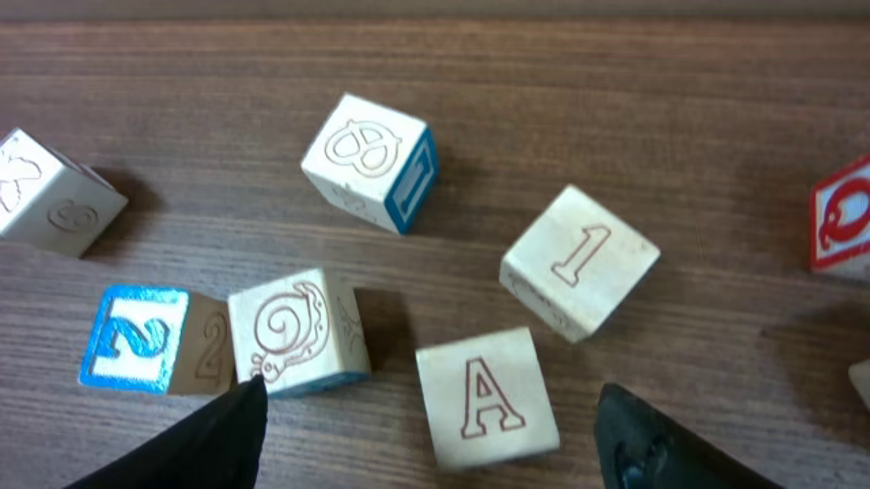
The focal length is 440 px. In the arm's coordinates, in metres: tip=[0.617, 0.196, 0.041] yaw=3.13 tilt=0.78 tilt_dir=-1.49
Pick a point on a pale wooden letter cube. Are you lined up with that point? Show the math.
Pale wooden letter cube: at (481, 379)
Going straight down, the gripper lands at: (436, 404)
Error right in the image ≈ 0.012 m
Error up in the image ≈ 0.006 m
Image right, in the arm's axes = (cos(yaw), sin(yaw)) = (cos(3.13), sin(3.13)) = (-1.000, 0.012)
Image up, in the arm's axes = (-sin(yaw), cos(yaw)) = (-0.012, -1.000)
Move = error right × image right + error up × image up = 0.012 × (-1.000, 0.012) + 0.006 × (-0.012, -1.000) = (-0.012, -0.006) m
Target = tip + move = (0.617, 0.196) + (-0.012, -0.006) = (0.605, 0.190) m
Distance to move = √((-0.012)² + (-0.006)²) = 0.013 m
Lined up (within 0.02 m)? 0.013 < 0.02, so yes
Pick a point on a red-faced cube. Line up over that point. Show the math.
Red-faced cube: at (840, 194)
Going straight down, the gripper lands at: (436, 404)
Error right in the image ≈ 0.120 m
Error up in the image ≈ 0.059 m
Image right, in the arm's axes = (cos(yaw), sin(yaw)) = (cos(3.13), sin(3.13)) = (-1.000, 0.012)
Image up, in the arm's axes = (-sin(yaw), cos(yaw)) = (-0.012, -1.000)
Move = error right × image right + error up × image up = 0.120 × (-1.000, 0.012) + 0.059 × (-0.012, -1.000) = (-0.121, -0.058) m
Target = tip + move = (0.617, 0.196) + (-0.121, -0.058) = (0.496, 0.138) m
Distance to move = √((-0.121)² + (-0.058)²) = 0.134 m
Lined up before the move (within 0.02 m)? 0.134 ≥ 0.02, so no
